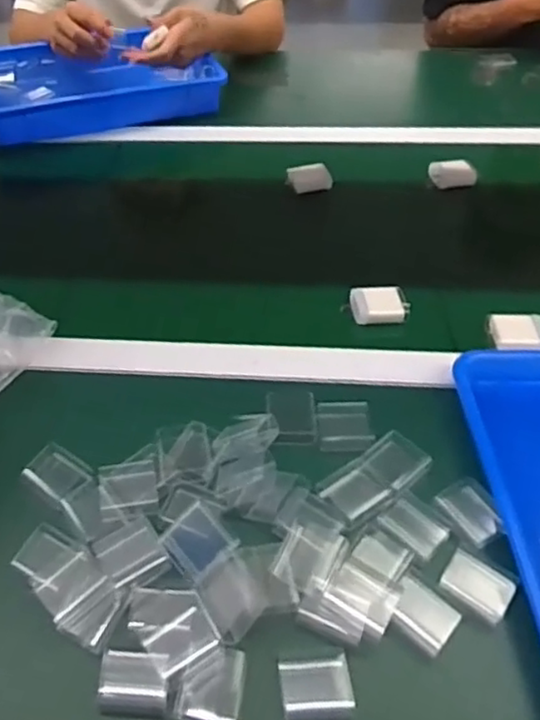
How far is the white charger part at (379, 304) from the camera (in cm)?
68.3
